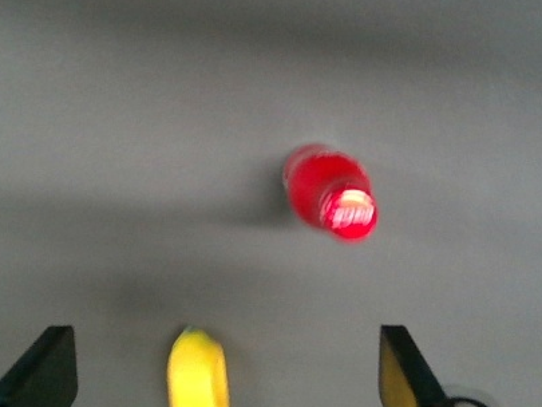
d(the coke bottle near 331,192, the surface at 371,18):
21 centimetres
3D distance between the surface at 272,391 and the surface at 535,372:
23 centimetres
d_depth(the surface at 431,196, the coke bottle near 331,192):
17 centimetres
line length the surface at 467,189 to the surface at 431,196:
3 centimetres
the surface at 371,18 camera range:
41 centimetres
